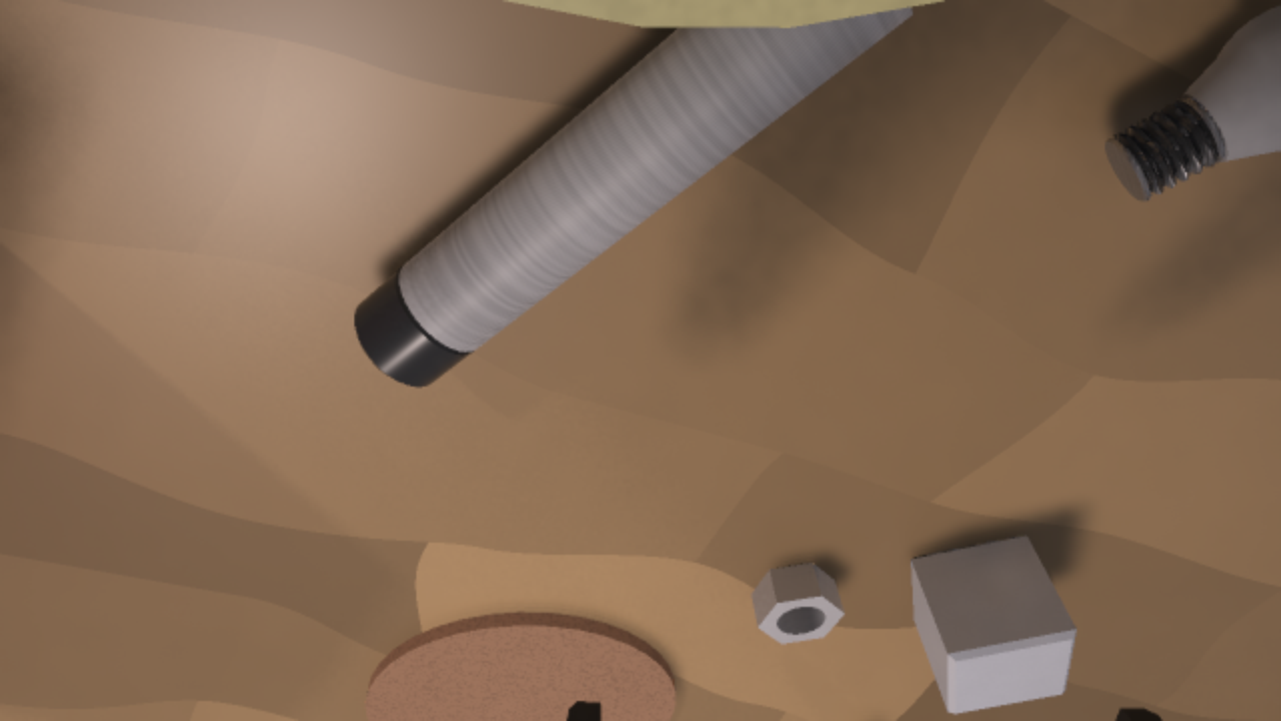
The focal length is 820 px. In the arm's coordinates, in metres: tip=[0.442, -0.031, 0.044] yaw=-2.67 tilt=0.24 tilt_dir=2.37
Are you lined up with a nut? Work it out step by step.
Nut: at (791, 593)
Spot straight below the gripper: (774, 417)
Gap right in the picture ≈ 0.010 m
Gap up in the picture ≈ -0.053 m
Picture right, in the arm's axes = (cos(yaw), sin(yaw)) = (cos(-2.67), sin(-2.67)) = (-0.891, -0.454)
Picture up, in the arm's axes = (-sin(yaw), cos(yaw)) = (0.454, -0.891)
Move = gap right × picture right + gap up × picture up = 0.010 × (-0.891, -0.454) + (-0.053) × (0.454, -0.891) = (-0.033, 0.043) m
Goal = tip + move = (0.442, -0.031) + (-0.033, 0.043) = (0.409, 0.012) m
Distance to move = √((-0.033)² + 0.043²) = 0.054 m
Lined up (within 0.02 m)? 0.054 ≥ 0.02, so no
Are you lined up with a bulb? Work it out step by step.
Bulb: at (1209, 115)
Spot straight below the gripper: (774, 417)
Gap right in the picture ≈ 0.054 m
Gap up in the picture ≈ 0.072 m
Picture right, in the arm's axes = (cos(yaw), sin(yaw)) = (cos(-2.67), sin(-2.67)) = (-0.891, -0.454)
Picture up, in the arm's axes = (-sin(yaw), cos(yaw)) = (0.454, -0.891)
Move = gap right × picture right + gap up × picture up = 0.054 × (-0.891, -0.454) + 0.072 × (0.454, -0.891) = (-0.015, -0.089) m
Goal = tip + move = (0.442, -0.031) + (-0.015, -0.089) = (0.427, -0.120) m
Distance to move = √((-0.015)² + (-0.089)²) = 0.090 m
Lined up (within 0.02 m)? 0.090 ≥ 0.02, so no
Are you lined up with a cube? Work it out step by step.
Cube: at (991, 623)
Spot straight below the gripper: (774, 417)
Gap right in the picture ≈ 0.053 m
Gap up in the picture ≈ -0.047 m
Picture right, in the arm's axes = (cos(yaw), sin(yaw)) = (cos(-2.67), sin(-2.67)) = (-0.891, -0.454)
Picture up, in the arm's axes = (-sin(yaw), cos(yaw)) = (0.454, -0.891)
Move = gap right × picture right + gap up × picture up = 0.053 × (-0.891, -0.454) + (-0.047) × (0.454, -0.891) = (-0.069, 0.018) m
Goal = tip + move = (0.442, -0.031) + (-0.069, 0.018) = (0.373, -0.013) m
Distance to move = √((-0.069)² + 0.018²) = 0.071 m
Lined up (within 0.02 m)? 0.071 ≥ 0.02, so no
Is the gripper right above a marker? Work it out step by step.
Marker: at (599, 183)
Spot straight below the gripper: (774, 417)
Gap right in the picture ≈ -0.036 m
Gap up in the picture ≈ 0.066 m
Picture right, in the arm's axes = (cos(yaw), sin(yaw)) = (cos(-2.67), sin(-2.67)) = (-0.891, -0.454)
Picture up, in the arm's axes = (-sin(yaw), cos(yaw)) = (0.454, -0.891)
Move = gap right × picture right + gap up × picture up = -0.036 × (-0.891, -0.454) + 0.066 × (0.454, -0.891) = (0.062, -0.042) m
Goal = tip + move = (0.442, -0.031) + (0.062, -0.042) = (0.504, -0.073) m
Distance to move = √(0.062² + (-0.042)²) = 0.075 m
Lined up (within 0.02 m)? 0.075 ≥ 0.02, so no
